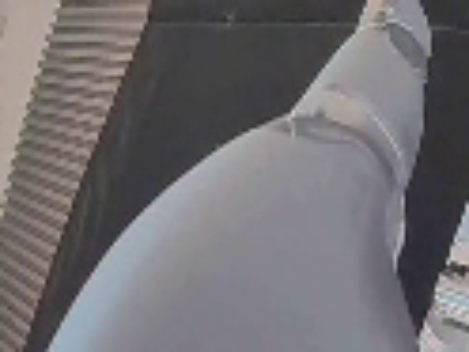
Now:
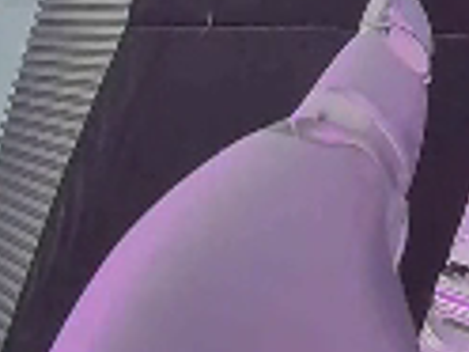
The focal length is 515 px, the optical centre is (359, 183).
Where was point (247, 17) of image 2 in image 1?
[268, 12]
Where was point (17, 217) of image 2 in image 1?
[39, 210]
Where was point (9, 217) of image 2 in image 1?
[31, 210]
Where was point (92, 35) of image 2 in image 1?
[113, 30]
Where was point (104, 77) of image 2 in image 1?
[125, 72]
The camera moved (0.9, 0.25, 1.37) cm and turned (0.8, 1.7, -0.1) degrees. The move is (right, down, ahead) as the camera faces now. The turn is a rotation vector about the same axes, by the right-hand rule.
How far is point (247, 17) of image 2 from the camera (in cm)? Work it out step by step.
Same point in image 1: (268, 12)
Lens distortion: too large to triangulate
Depth ≈ 88.3 cm
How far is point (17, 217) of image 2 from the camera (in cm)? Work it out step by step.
Same point in image 1: (39, 210)
Lens distortion: too large to triangulate
Depth ≈ 109.2 cm
